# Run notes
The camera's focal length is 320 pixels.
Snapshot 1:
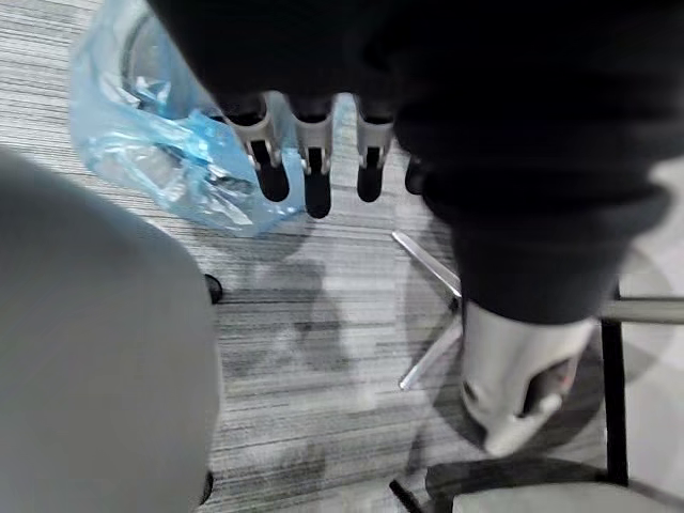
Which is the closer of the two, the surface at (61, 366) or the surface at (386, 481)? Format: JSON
{"estimate": "surface at (61, 366)"}
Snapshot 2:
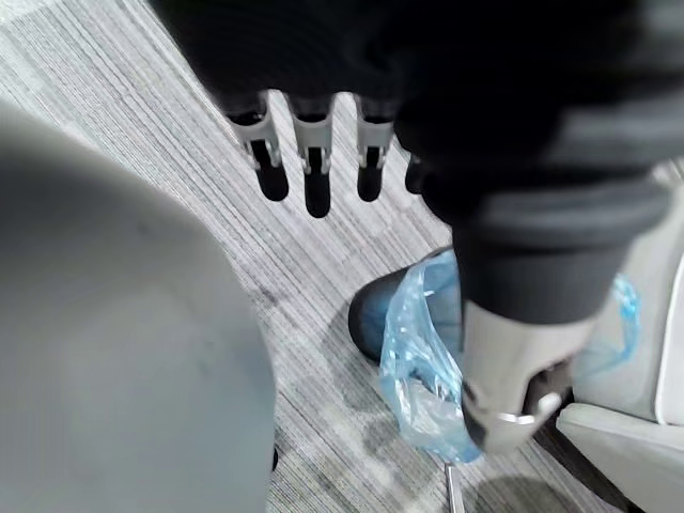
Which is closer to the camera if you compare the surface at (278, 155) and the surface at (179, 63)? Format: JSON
{"estimate": "surface at (278, 155)"}
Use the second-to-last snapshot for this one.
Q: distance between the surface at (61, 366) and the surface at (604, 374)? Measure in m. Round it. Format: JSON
{"estimate_m": 1.06}
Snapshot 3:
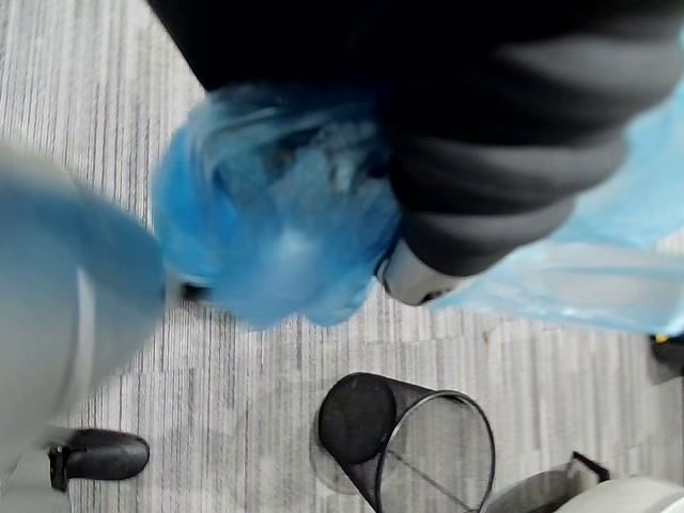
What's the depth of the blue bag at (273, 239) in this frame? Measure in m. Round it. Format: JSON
{"estimate_m": 0.09}
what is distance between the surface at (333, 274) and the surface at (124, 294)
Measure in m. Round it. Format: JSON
{"estimate_m": 0.11}
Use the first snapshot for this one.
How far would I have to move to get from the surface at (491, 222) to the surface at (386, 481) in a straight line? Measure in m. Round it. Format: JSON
{"estimate_m": 0.73}
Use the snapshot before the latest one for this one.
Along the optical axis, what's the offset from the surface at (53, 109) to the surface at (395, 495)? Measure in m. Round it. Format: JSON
{"estimate_m": 0.12}
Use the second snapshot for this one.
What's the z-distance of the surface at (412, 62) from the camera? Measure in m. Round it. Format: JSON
{"estimate_m": 0.05}
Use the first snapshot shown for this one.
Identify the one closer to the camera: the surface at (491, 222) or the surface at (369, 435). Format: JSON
{"estimate": "surface at (491, 222)"}
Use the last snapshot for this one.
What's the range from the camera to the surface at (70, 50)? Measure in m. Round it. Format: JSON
{"estimate_m": 0.49}
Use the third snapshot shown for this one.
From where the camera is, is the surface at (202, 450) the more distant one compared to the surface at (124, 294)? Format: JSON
{"estimate": true}
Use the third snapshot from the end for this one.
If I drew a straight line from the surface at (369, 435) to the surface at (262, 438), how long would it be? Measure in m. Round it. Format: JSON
{"estimate_m": 0.20}
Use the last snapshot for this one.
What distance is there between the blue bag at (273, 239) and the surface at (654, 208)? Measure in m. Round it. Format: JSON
{"estimate_m": 0.12}
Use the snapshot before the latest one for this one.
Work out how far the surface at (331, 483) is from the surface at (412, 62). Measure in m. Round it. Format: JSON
{"estimate_m": 0.66}
